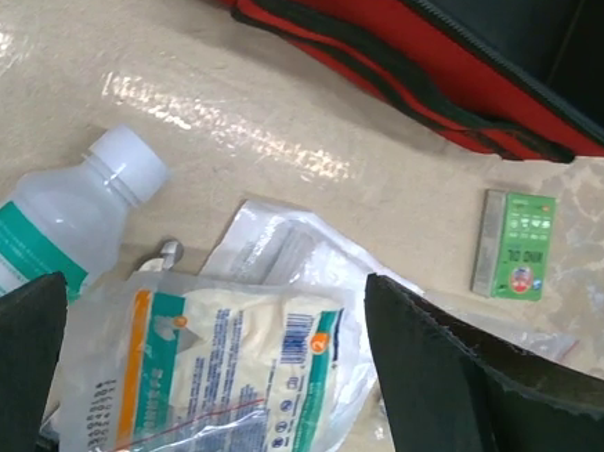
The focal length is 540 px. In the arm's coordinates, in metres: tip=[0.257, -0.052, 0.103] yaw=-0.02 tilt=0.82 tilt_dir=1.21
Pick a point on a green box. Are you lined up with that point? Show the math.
Green box: pixel (518, 220)
Where the gripper would land if lowered straight down: (151, 235)
Error right in the picture ≈ 0.191 m
Error up in the picture ≈ 0.000 m
Picture right, in the arm's axes = (cos(yaw), sin(yaw)) = (cos(-0.02), sin(-0.02)) = (1.000, -0.020)
Picture up, in the arm's axes = (-sin(yaw), cos(yaw)) = (0.020, 1.000)
Move = error right × picture right + error up × picture up = 0.191 × (1.000, -0.020) + 0.000 × (0.020, 1.000) = (0.191, -0.004) m
Goal = tip + move = (0.257, -0.052) + (0.191, -0.004) = (0.448, -0.056) m
Distance to move = √(0.191² + (-0.004)²) = 0.191 m
Lined up (within 0.02 m)? 0.191 ≥ 0.02, so no
